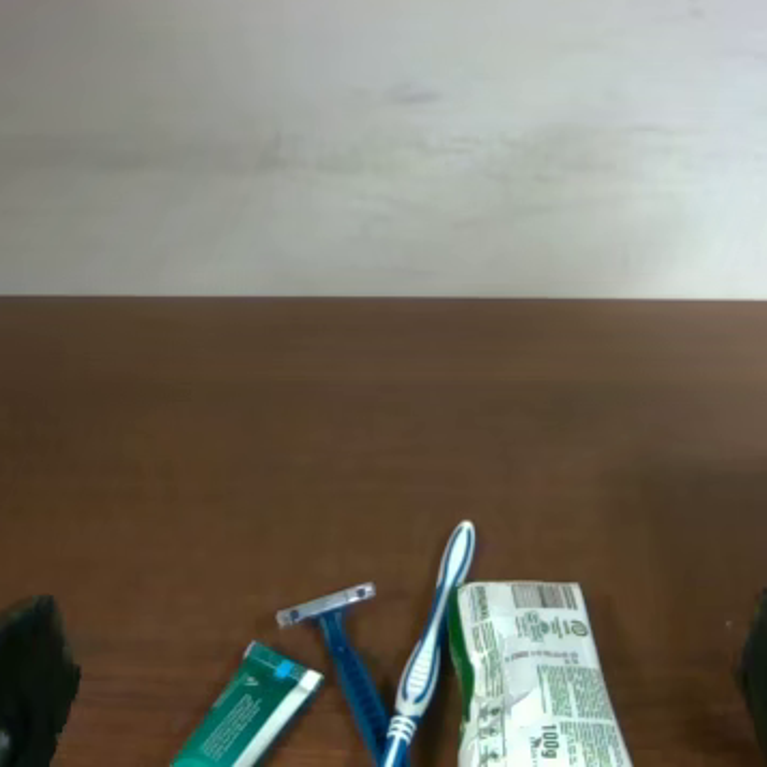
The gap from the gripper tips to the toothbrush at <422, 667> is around 20.0 cm.
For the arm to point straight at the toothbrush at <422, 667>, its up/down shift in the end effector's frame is 15.3 cm down.
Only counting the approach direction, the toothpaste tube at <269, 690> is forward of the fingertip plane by 12.1 cm.
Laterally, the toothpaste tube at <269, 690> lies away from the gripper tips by 5.6 cm to the left.
